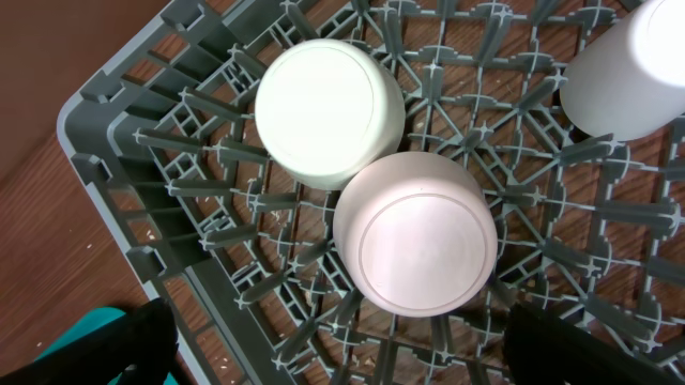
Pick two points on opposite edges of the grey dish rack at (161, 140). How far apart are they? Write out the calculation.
Actual span ~ 46.0 cm
Edges: (88, 191), (670, 191)
Span in the image = 670 - 88 = 582 px
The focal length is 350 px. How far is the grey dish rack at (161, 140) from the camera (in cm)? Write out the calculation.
Distance from the camera = focal length * actual span / span in the image = 350 * 46.0 / 582 = 27.7 cm
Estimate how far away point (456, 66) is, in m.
0.311
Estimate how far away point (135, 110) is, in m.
0.329
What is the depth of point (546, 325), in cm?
7.8
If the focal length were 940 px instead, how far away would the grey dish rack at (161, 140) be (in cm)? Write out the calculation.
Distance from the camera = focal length * actual span / span in the image = 940 * 46.0 / 582 = 74.3 cm
